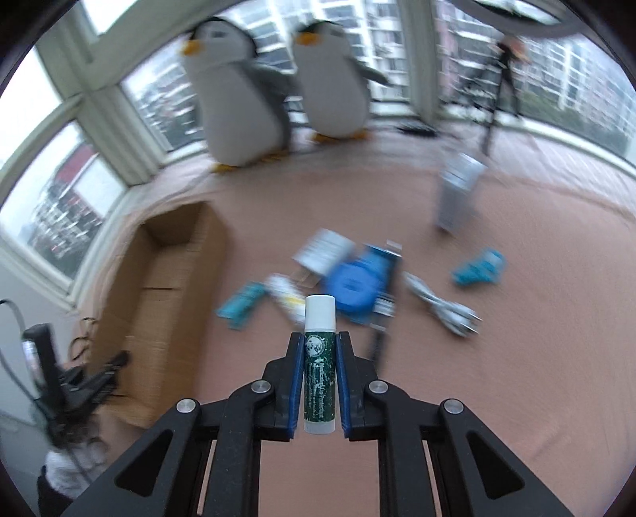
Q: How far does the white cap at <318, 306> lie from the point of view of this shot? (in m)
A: The white cap at <318, 306> sits about 0.118 m away.
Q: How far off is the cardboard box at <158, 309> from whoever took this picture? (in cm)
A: It's about 28.3 cm away.
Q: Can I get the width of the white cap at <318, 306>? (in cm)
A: Maybe 1.4 cm.
